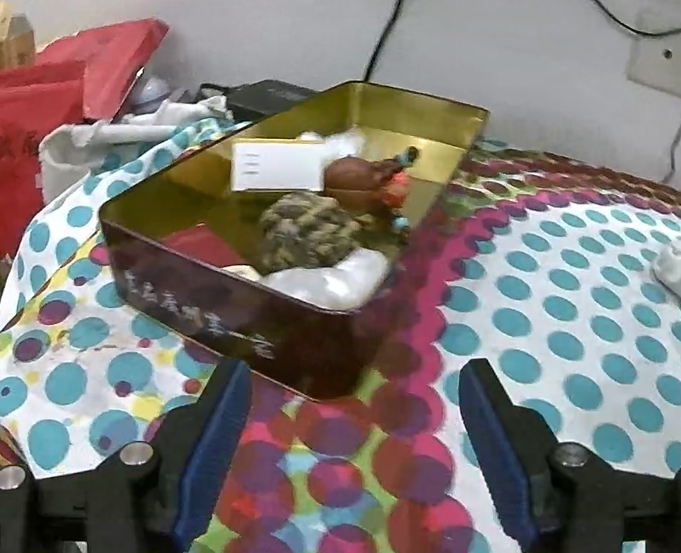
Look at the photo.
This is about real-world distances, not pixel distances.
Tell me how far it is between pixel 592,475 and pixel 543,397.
Approx. 0.154 metres.
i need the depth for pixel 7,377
Approx. 0.185 metres.
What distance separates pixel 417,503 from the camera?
Approx. 0.164 metres.
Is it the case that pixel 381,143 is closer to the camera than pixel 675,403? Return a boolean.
False
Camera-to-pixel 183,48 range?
Approx. 0.543 metres.
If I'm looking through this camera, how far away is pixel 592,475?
Approx. 0.068 metres.
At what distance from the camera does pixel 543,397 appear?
Approx. 0.209 metres.
